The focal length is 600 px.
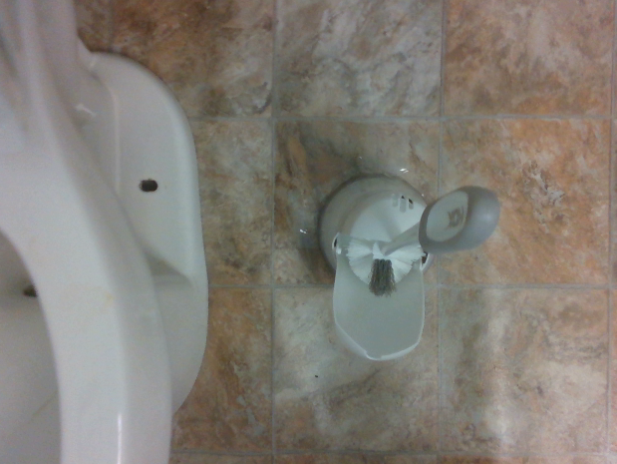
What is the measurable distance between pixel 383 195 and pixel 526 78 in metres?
0.262

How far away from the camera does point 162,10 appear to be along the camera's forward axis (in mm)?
707

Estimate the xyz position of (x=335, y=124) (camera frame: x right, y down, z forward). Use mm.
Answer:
(32, -126, 708)

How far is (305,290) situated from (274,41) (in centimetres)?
29.4

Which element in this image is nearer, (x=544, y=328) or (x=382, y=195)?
(x=382, y=195)

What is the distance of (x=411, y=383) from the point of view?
718 millimetres

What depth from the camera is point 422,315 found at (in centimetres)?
59.1

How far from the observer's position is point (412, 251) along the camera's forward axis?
59.4cm

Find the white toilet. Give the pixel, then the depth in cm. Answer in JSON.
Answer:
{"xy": [109, 240], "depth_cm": 36.8}

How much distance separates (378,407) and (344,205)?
24.9cm

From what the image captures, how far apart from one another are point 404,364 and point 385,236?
244 millimetres

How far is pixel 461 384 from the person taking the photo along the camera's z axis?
715 mm

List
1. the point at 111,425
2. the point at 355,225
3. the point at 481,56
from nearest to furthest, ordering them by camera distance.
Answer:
the point at 111,425, the point at 355,225, the point at 481,56

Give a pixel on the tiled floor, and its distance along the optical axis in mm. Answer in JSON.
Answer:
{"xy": [527, 91], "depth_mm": 698}

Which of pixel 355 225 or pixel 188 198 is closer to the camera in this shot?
pixel 355 225

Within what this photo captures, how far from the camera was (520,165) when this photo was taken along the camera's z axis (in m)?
0.701

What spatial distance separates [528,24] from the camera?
0.694 m

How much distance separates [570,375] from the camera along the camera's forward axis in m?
0.711

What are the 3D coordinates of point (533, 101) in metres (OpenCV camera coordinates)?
(0.258, -0.150, 0.698)

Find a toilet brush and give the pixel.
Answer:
(457,218)
